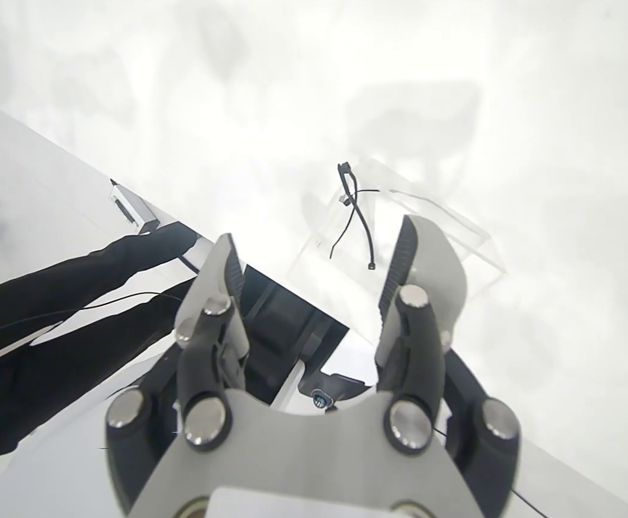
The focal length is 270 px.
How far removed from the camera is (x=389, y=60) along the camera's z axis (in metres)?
0.141

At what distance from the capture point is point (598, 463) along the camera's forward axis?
201mm

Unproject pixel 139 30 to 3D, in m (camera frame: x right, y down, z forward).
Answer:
(-0.141, -0.185, 0.196)

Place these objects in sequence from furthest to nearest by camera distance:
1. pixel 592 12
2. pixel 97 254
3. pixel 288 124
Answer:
pixel 97 254
pixel 288 124
pixel 592 12

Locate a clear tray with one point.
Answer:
(393,228)

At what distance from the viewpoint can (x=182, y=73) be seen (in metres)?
0.198

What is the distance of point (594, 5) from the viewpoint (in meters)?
0.103

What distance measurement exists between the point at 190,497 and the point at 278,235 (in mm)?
187

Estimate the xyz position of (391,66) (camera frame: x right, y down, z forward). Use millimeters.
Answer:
(44, -110, 142)

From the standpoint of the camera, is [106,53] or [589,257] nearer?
[589,257]

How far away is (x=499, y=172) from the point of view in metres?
0.146

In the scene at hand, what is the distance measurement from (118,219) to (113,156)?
61.35 inches

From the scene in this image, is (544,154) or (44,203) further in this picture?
(44,203)

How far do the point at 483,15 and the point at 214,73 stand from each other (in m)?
0.173

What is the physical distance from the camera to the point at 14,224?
7.058 ft

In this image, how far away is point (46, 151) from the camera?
1518mm

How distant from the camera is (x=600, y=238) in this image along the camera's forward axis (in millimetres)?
142

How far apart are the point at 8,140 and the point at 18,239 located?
101.1 cm
